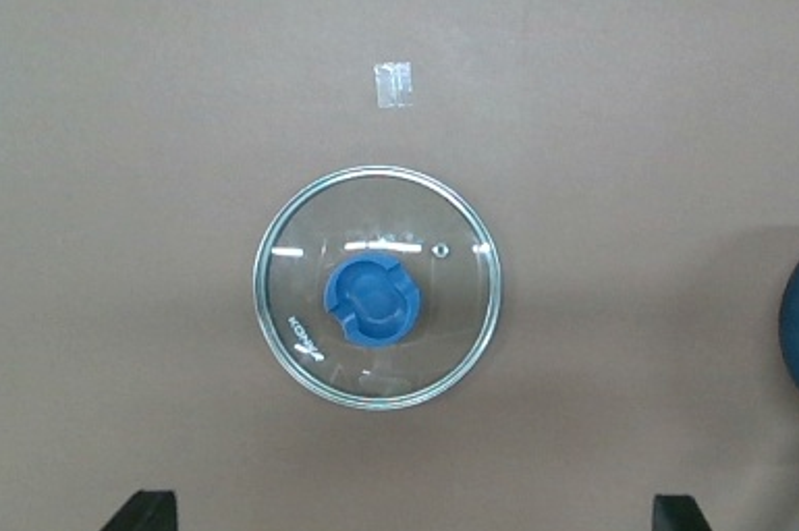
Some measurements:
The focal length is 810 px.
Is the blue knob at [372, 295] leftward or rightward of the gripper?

left

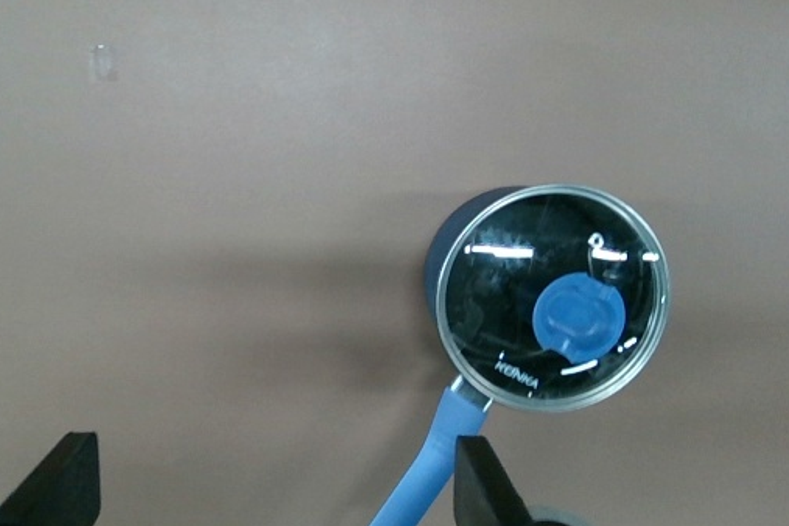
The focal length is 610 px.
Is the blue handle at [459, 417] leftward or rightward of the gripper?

right

